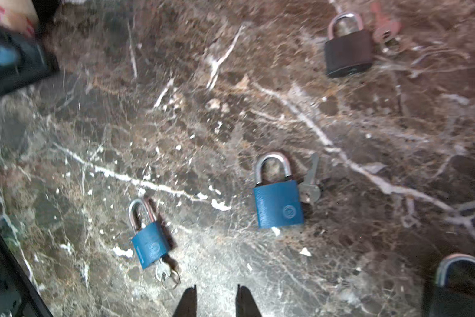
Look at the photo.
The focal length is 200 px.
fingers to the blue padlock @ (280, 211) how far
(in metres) 0.098 m
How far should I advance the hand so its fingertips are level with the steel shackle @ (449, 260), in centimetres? 3.6 cm
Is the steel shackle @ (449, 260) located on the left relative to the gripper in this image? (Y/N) N
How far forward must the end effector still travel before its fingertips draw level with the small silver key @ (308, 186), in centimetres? 9.3 cm
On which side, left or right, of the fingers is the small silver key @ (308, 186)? Right
